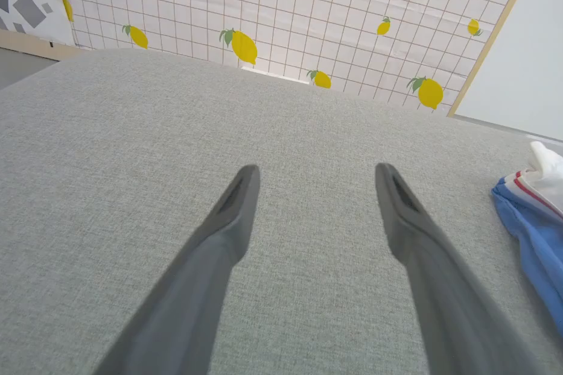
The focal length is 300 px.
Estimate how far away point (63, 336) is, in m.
0.14
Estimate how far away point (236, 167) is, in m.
0.24
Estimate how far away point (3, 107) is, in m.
0.27
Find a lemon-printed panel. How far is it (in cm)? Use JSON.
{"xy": [312, 6], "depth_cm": 79.6}
